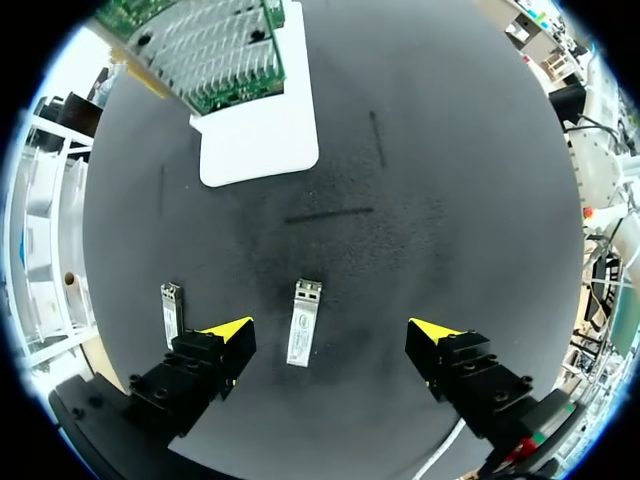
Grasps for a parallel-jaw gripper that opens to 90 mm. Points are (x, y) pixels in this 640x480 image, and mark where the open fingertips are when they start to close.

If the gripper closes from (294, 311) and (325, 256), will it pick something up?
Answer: No

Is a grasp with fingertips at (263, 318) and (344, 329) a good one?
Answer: Yes

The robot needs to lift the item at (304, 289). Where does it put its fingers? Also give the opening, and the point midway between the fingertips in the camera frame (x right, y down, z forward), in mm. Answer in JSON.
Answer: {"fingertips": [[274, 318], [332, 329]], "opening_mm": 36, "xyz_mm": [-16, 49, 123]}

